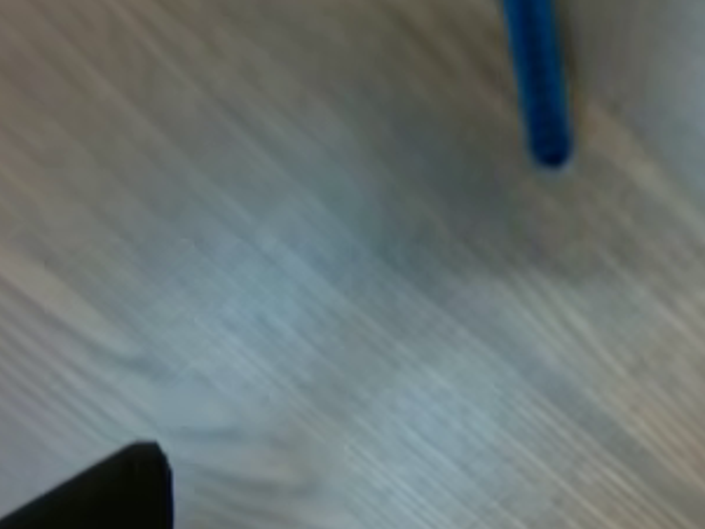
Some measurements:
farther from camera: the point at x=692, y=92 than the point at x=628, y=527? True or false? false
which one closer to camera, the point at x=394, y=40 or the point at x=312, y=441? Answer in a sentence. The point at x=394, y=40 is closest.
So which is further, the point at x=502, y=29 or the point at x=556, y=410? Answer in a sentence. It would be the point at x=556, y=410.
Estimate the camera's range to the point at x=645, y=251. Give it in inches. Tell me briefly. About 8.3 inches from the camera.
The point at x=645, y=251 and the point at x=692, y=92: distance in inches? Tell me briefly. About 1.9 inches apart.
Could you work out the distance between the point at x=628, y=527 and the point at x=502, y=29 in inches? Tell me briefly. 6.6 inches
I need the actual distance from the point at x=394, y=40 to the point at x=556, y=410, not the on-screen one. Give it in inches. Tell me briefly. Approximately 4.9 inches.
